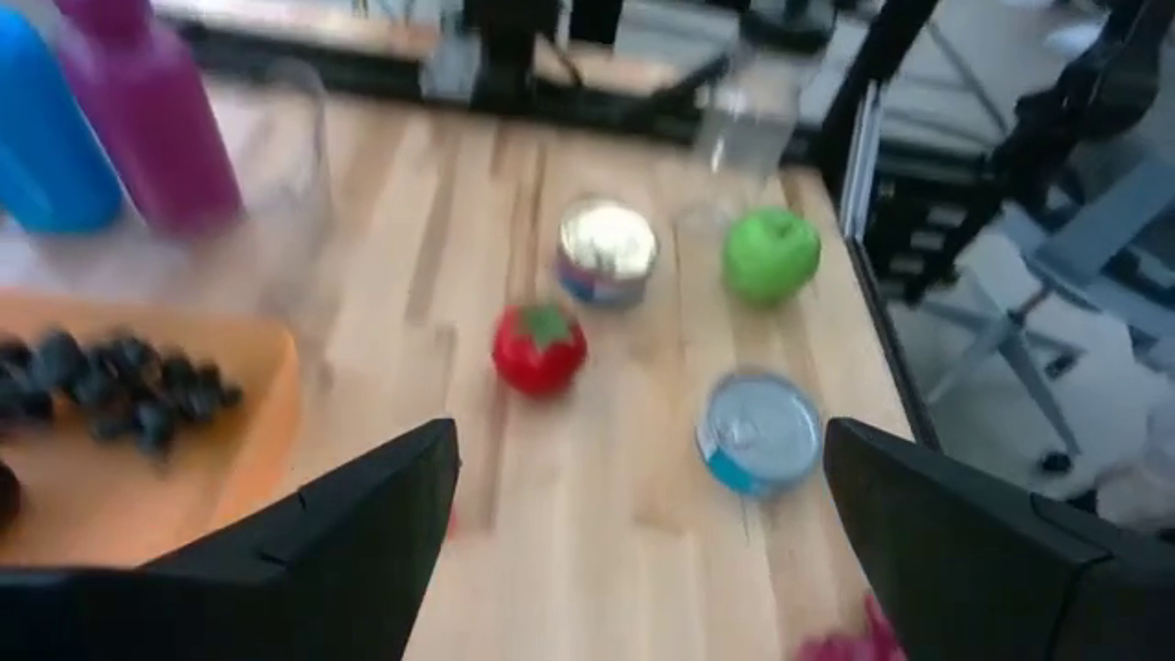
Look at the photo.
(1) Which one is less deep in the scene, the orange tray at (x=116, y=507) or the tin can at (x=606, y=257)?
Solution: the orange tray
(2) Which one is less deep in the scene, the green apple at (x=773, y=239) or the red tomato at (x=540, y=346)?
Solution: the red tomato
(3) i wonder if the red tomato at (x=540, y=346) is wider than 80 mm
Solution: nope
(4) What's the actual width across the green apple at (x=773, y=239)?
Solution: 75 mm
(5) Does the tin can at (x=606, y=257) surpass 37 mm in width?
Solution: yep
